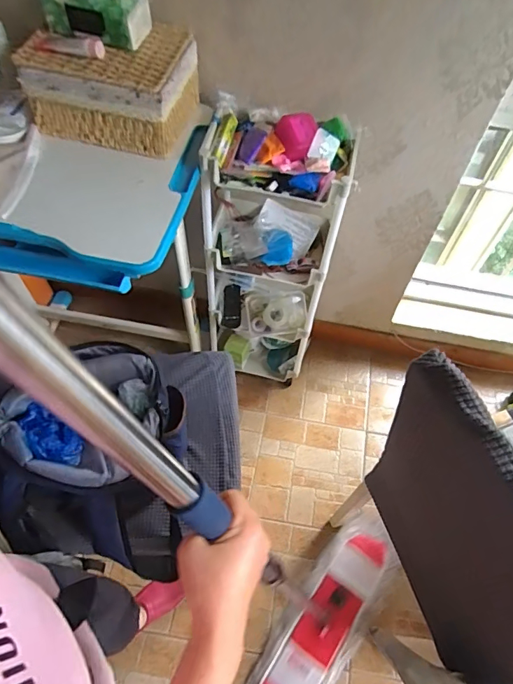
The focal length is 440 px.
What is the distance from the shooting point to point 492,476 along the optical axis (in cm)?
70.1

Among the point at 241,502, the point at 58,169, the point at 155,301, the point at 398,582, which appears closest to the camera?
the point at 241,502

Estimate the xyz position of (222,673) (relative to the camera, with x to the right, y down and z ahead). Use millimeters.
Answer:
(-25, 243, 303)

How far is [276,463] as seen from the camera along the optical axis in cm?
134.0

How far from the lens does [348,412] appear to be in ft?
4.767

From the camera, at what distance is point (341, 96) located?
3.185 feet

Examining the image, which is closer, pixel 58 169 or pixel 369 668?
pixel 58 169

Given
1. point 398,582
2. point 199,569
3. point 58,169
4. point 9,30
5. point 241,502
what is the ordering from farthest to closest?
point 398,582 → point 9,30 → point 58,169 → point 241,502 → point 199,569

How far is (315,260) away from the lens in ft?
3.568

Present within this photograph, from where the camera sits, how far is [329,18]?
2.936ft

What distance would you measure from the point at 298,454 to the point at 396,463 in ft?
1.790

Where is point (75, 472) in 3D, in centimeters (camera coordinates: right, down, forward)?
(-27.6, 20.2, 67.1)

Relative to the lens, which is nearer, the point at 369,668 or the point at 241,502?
the point at 241,502

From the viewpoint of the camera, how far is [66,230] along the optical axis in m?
0.918

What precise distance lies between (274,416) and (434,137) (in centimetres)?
88.3

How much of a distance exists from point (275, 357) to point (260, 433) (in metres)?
0.263

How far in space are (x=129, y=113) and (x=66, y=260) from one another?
274mm

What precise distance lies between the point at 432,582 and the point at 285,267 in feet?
2.464

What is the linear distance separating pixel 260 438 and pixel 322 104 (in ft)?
2.990

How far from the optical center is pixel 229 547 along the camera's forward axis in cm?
34.7

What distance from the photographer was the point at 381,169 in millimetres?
1056

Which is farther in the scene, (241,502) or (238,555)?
(241,502)

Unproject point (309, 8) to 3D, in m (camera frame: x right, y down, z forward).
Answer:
(0.103, -0.626, 0.893)
